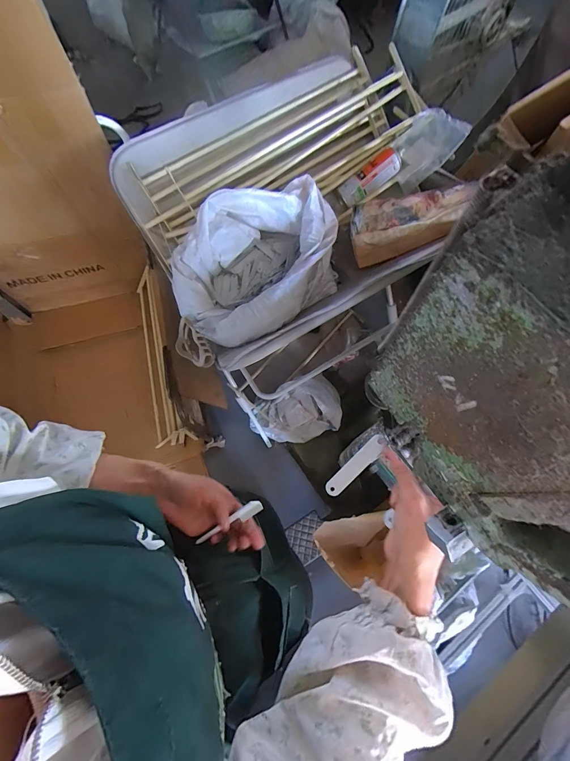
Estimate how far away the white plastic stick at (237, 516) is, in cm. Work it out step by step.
Edge pixels: (195, 541), (262, 504)
Physical span: about 9.7 cm
Span in the image = sqrt((262 - 195)^2 + (541 - 504)^2) = 77 px
Focal length: about 330 px
Depth = focal length * physical span / span in the image = 330 * 9.7 / 77 = 41.6 cm
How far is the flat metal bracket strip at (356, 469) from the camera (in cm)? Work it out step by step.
Edge pixels: (327, 494), (384, 437)
Physical span: about 9.0 cm
Span in the image = sqrt((384 - 327)^2 + (494 - 437)^2) = 81 px
Depth = focal length * physical span / span in the image = 330 * 9.0 / 81 = 36.7 cm
